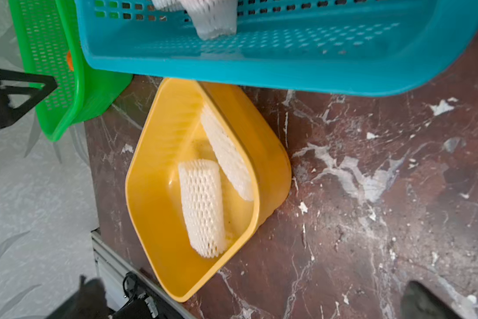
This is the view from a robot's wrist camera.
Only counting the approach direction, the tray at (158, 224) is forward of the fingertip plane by 23.8 cm.
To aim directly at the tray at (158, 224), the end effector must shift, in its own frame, down.
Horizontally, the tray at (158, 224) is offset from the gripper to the left.
